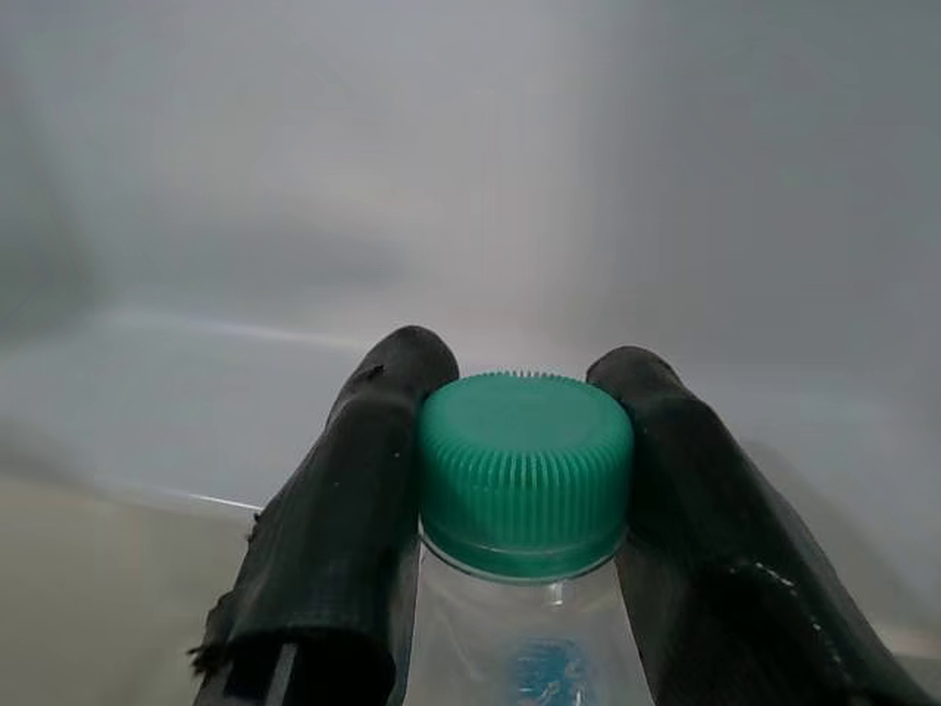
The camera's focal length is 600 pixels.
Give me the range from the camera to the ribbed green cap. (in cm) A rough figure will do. 7 centimeters
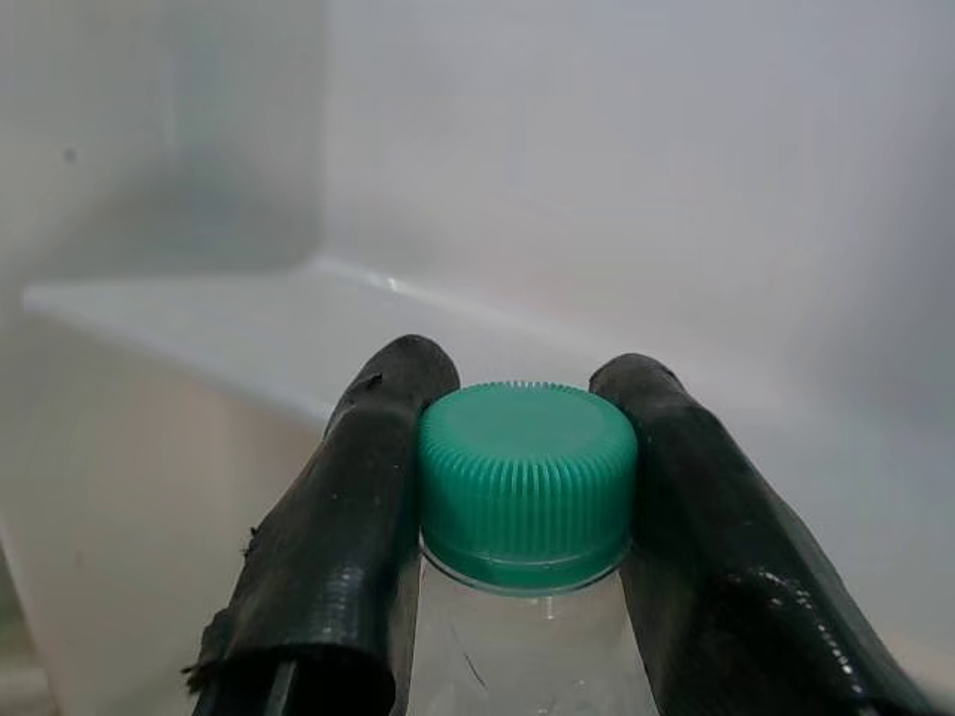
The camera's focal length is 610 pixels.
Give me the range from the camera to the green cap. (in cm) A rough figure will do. 7 centimeters
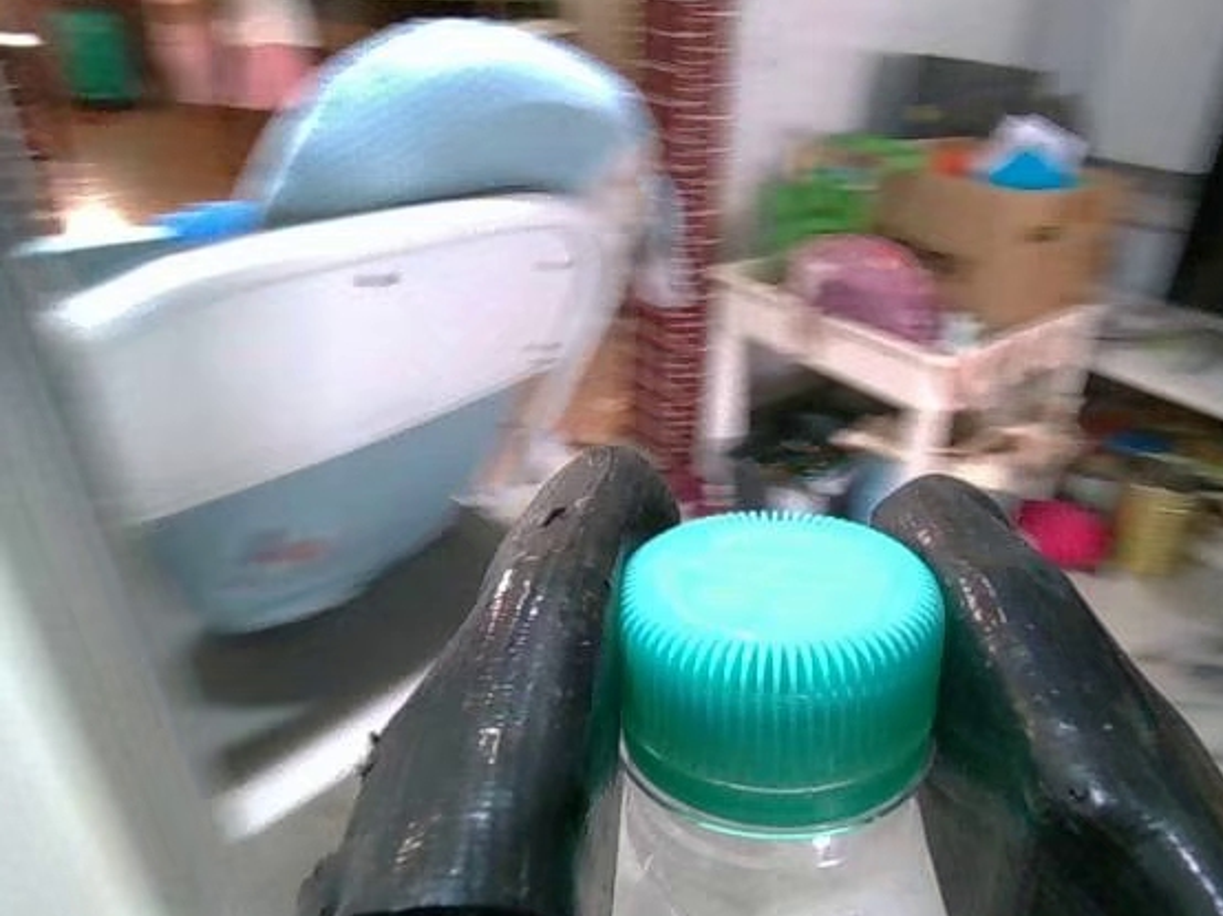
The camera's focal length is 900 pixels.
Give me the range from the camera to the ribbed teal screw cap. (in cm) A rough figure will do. 7 centimeters
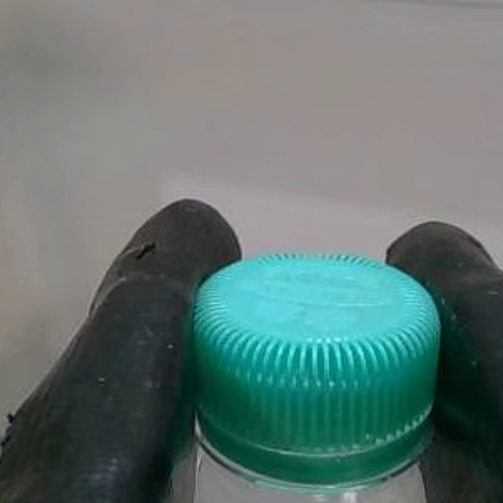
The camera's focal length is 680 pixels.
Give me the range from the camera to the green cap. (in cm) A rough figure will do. 7 centimeters
